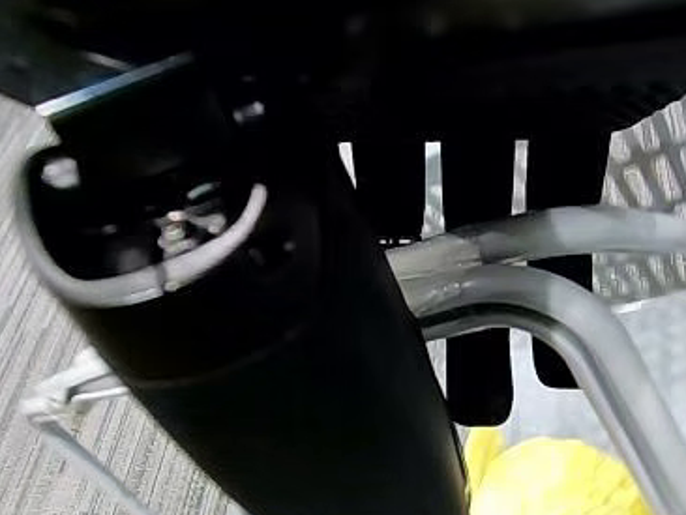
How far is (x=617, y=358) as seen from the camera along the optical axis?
9.9 cm

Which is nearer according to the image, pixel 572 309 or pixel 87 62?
pixel 87 62

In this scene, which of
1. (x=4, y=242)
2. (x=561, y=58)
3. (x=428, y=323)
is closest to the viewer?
(x=561, y=58)

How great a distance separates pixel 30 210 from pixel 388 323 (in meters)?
0.043

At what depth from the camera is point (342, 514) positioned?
82mm

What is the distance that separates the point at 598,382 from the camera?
10.3 cm

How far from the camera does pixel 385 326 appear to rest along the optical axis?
0.073 meters

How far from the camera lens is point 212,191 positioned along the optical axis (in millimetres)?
66

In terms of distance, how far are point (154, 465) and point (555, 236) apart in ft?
3.141

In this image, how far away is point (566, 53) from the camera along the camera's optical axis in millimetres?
57

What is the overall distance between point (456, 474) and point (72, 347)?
51.65 inches

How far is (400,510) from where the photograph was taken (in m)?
0.086

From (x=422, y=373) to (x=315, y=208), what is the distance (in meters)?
0.033

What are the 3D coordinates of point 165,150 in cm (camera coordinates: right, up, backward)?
(-1.8, 1.1, -6.5)

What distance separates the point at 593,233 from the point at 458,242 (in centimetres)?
2.9

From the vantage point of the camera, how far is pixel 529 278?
97mm

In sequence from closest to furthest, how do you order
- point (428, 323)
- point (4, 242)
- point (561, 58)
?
point (561, 58)
point (428, 323)
point (4, 242)

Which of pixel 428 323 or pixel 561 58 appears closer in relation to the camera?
pixel 561 58

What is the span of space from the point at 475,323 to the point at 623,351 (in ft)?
0.100

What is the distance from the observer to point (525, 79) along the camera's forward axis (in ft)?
0.202

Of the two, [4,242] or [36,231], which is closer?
[36,231]

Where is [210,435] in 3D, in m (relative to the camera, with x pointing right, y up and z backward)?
(-0.016, -0.022, -0.069)

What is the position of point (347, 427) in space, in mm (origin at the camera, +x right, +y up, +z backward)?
(1, -22, -72)
